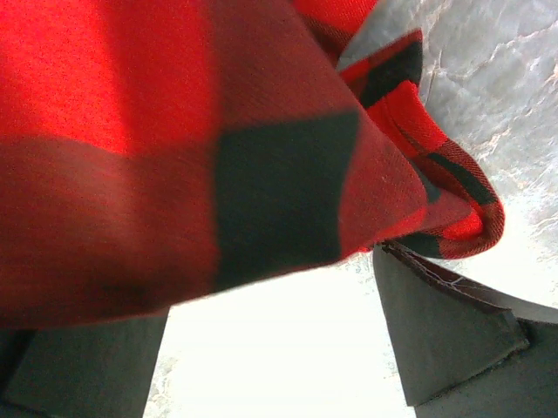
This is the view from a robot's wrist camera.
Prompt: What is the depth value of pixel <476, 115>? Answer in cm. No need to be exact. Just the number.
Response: 16

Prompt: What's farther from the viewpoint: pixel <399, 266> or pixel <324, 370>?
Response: pixel <324, 370>

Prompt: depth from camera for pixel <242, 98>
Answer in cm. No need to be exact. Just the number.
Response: 8

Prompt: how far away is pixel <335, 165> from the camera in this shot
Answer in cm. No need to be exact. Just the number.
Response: 9

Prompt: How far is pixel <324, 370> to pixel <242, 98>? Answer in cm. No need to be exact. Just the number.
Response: 19

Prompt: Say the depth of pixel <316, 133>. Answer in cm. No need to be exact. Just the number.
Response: 8

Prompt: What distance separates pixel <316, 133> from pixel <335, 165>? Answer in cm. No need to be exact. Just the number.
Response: 1

